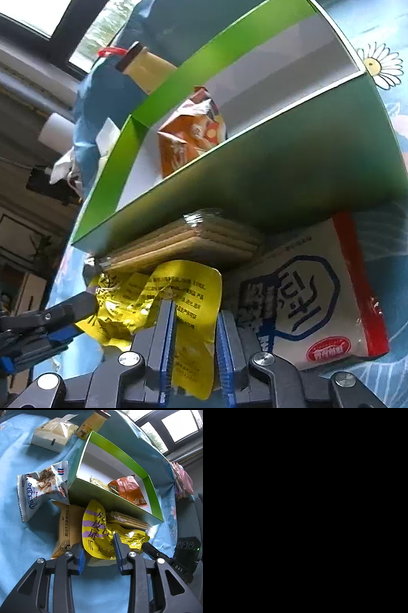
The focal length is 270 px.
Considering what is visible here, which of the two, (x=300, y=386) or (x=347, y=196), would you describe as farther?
(x=347, y=196)

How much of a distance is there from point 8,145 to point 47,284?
4.056 feet

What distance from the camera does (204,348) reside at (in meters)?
0.117

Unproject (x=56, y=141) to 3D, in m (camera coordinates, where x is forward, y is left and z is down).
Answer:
(1.125, 0.695, -0.315)

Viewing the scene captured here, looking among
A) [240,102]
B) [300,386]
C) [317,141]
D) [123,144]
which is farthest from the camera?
[123,144]

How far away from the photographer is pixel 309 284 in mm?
111

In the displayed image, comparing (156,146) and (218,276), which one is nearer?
(218,276)

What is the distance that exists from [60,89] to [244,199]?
1.465 meters

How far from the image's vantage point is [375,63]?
0.521ft

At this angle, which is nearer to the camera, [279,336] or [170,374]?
[170,374]

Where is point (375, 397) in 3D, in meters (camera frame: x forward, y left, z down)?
(0.050, -0.051, 0.053)

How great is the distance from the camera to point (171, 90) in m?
0.307

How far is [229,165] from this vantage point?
0.116 m

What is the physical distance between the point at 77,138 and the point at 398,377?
2.879ft

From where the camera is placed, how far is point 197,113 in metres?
0.191

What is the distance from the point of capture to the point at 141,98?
564mm

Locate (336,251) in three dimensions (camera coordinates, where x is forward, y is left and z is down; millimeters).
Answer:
(112, -61, 20)

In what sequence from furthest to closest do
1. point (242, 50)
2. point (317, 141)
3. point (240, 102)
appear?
point (240, 102) > point (242, 50) > point (317, 141)

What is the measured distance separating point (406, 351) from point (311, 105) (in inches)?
3.76

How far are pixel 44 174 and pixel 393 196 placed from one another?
153.4 cm

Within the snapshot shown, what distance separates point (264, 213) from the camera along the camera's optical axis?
142mm

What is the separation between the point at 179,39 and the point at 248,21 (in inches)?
10.61

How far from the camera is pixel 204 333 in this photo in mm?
119
